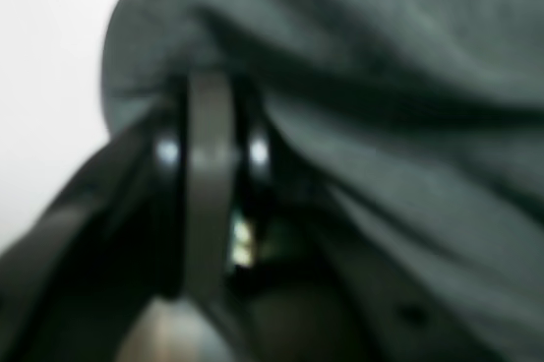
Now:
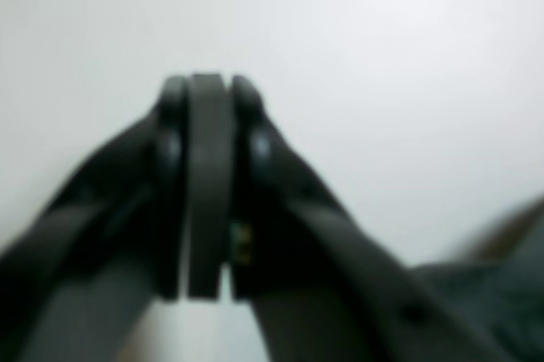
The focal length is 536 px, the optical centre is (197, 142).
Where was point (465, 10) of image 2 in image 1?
out of view
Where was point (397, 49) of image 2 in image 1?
out of view
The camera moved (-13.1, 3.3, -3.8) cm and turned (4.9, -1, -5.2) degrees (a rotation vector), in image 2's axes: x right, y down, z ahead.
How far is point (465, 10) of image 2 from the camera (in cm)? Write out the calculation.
Same point in image 1: out of view, so can't triangulate
Depth: about 15.9 cm
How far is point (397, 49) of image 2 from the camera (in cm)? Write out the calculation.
Same point in image 1: out of view, so can't triangulate
Depth: about 16.1 cm
